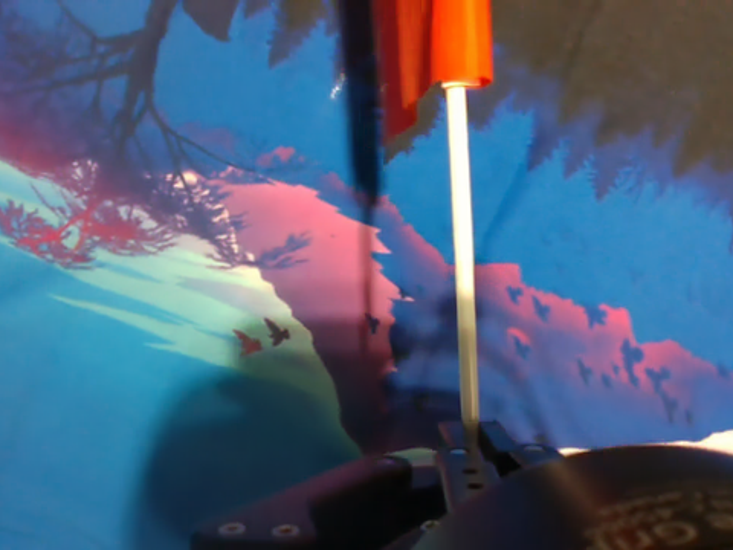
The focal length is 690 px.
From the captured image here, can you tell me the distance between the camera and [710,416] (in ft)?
1.503

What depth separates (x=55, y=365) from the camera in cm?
43.0

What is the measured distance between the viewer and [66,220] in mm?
420

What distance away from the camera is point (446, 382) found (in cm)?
44.5

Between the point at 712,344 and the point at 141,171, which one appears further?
the point at 712,344

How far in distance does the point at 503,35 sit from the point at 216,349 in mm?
261

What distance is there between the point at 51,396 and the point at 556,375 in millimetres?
321

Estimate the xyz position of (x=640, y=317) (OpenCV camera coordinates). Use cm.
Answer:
(17.6, 2.7, 44.7)

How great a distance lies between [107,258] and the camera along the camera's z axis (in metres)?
0.423

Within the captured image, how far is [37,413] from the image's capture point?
433 mm

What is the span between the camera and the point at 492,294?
439mm

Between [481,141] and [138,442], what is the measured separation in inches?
11.31

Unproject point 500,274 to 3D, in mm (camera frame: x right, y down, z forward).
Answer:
(85, 0, 438)

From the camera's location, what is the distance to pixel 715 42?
16.84 inches

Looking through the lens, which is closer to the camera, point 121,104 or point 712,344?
point 121,104

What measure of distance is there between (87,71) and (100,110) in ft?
0.078

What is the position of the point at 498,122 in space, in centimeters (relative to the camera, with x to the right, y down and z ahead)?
(8.1, -9.3, 42.6)

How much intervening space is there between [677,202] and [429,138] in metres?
0.162

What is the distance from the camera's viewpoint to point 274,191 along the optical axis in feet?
1.390

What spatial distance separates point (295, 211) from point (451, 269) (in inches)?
4.10
